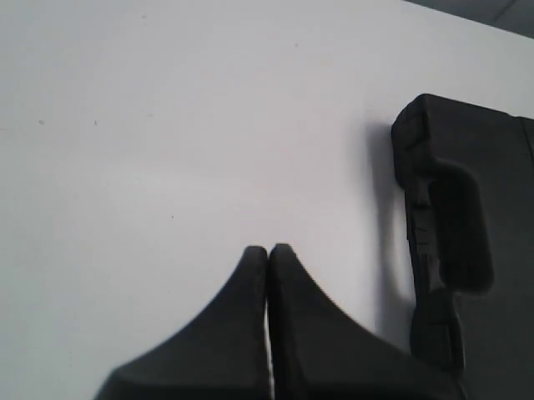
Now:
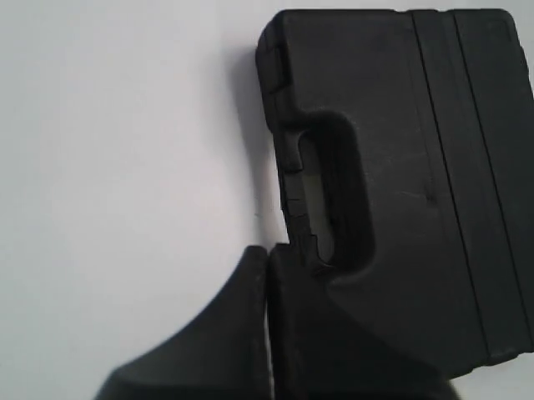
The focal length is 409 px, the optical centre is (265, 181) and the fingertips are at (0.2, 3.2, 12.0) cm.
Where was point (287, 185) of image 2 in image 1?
[416, 217]
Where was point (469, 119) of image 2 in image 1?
out of view
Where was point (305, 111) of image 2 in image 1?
[439, 159]
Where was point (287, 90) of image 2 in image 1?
[425, 143]
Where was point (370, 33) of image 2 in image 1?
[489, 123]
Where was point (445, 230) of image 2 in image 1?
out of view
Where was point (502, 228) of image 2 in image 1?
out of view
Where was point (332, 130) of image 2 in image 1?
[457, 182]
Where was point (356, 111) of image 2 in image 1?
[479, 171]
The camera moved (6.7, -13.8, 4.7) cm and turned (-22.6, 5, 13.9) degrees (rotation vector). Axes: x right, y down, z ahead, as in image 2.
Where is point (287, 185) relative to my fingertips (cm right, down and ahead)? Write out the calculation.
Same point in image 1: (416, 217)
Lens distortion: small
Corrected for the turn = (416, 217) rotated by (22.6, -5, -13.9) degrees = (369, 19)
Disparity in y = 19 - 185 = -166 px
Pixels from centre = 19 - 181 = -162 px
Depth = (focal length * move down - pixels from centre * move ahead) / disparity = (409 * (-13.8) - (-162) * 4.7) / (-166) = (-5644.2 - (-761.4)) / (-166) = -4882.8 / (-166) = 29.4 cm
Right of the camera = (x - centre x) * depth / focal length = (287 - 265) * 29.4 / 409 = 1.6 cm
Down from the camera = (y - centre y) * depth / focal length = (185 - 181) * 29.4 / 409 = 0.3 cm
From the fingertips = (right, down, depth) - fingertips = (1.6, 0.3, 29.4) - (0.2, 3.2, 12.0) = (1.4, -2.9, 17.4) cm
If I closed now, would that point be between the fingertips? no
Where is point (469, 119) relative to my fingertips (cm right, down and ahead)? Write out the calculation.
Same point in image 1: out of view, so can't triangulate
Estimated depth ≈ 30.3 cm
Right of the camera ≈ 14.9 cm
Down from the camera ≈ -4.5 cm
From the fingertips = (right, down, depth) - fingertips = (14.9, -4.5, 30.3) - (0.2, 3.2, 12.0) = (14.7, -7.7, 18.3) cm
If I closed now, would that point be between the fingertips? no
